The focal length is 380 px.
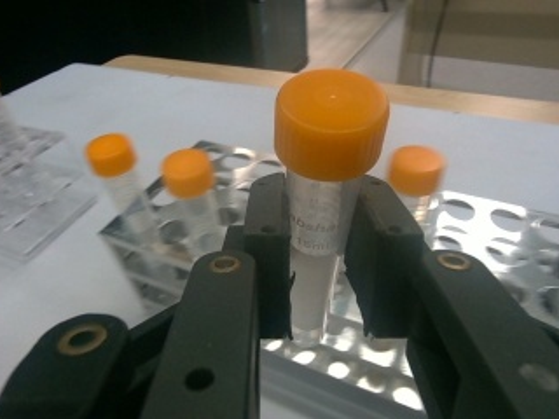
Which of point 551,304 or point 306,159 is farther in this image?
point 551,304

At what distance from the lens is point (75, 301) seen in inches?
10.58

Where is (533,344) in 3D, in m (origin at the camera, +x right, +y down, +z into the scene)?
(0.037, 0.020, 0.054)

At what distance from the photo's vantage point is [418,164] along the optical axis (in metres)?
0.141

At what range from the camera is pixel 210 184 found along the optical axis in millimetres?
163

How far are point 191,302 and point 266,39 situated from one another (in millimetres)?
1795

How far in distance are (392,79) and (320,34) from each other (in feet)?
3.133

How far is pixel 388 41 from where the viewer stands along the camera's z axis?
2599 mm

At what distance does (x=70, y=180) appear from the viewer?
32.9 cm

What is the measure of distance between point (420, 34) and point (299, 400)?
153.4cm

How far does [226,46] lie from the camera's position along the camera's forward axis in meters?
1.532

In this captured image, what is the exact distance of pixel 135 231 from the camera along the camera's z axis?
0.687 feet

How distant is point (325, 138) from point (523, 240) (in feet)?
0.535

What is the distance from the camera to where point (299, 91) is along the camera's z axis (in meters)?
0.073

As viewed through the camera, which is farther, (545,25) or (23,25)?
(545,25)

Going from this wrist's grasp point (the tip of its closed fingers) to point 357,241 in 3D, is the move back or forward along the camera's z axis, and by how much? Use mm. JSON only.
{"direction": "back", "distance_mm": 24}

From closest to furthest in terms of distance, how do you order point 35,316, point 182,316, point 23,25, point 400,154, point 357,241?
point 182,316, point 357,241, point 400,154, point 35,316, point 23,25

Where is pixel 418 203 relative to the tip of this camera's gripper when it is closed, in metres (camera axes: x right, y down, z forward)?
(0.043, -0.011, 0.037)

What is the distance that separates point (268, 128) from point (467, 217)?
27.2 cm

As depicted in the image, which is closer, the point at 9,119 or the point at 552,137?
the point at 9,119

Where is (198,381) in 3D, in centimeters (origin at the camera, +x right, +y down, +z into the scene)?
(-1.1, 2.4, 5.2)

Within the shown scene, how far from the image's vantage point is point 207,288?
68 mm

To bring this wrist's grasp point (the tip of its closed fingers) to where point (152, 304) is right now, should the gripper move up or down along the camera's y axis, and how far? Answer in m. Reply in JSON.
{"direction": "down", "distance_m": 0.055}

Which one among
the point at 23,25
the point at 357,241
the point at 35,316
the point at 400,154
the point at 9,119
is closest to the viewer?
the point at 357,241

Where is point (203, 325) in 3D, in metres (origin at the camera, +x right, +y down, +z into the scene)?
(-0.012, 0.018, 0.059)

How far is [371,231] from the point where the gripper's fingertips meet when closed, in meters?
0.033

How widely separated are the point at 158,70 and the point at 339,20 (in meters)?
2.812
